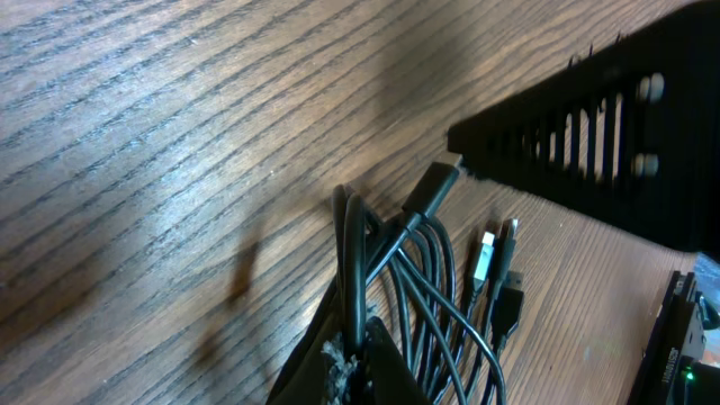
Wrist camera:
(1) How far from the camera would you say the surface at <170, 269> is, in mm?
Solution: 119 millimetres
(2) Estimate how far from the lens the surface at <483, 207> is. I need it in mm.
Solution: 222 millimetres
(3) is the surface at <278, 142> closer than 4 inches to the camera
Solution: nope
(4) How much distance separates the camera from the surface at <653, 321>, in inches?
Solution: 16 inches
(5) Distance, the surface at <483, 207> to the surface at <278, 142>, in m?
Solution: 0.14 metres
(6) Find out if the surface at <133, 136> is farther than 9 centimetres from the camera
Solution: yep
